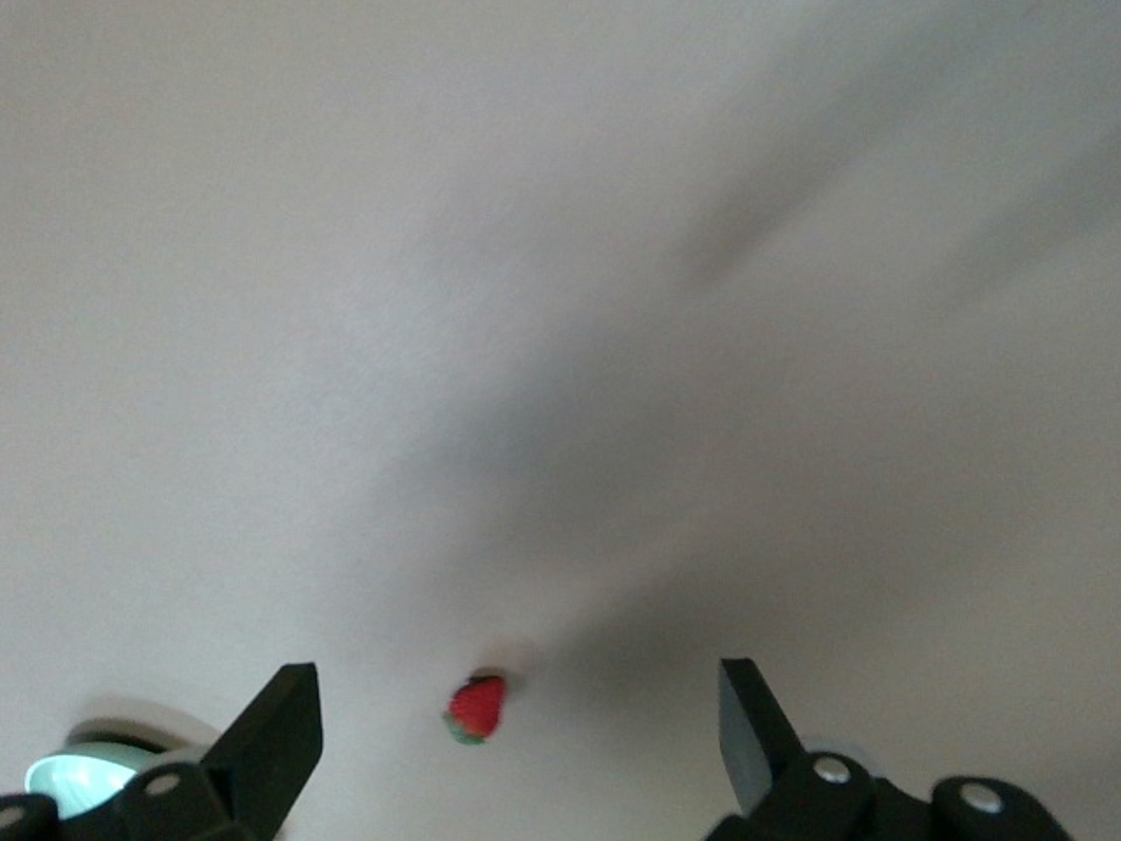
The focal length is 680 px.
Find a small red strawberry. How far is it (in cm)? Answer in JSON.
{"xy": [473, 713], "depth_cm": 36.3}
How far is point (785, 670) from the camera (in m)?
0.33
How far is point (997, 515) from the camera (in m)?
0.27
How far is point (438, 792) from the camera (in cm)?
43.5
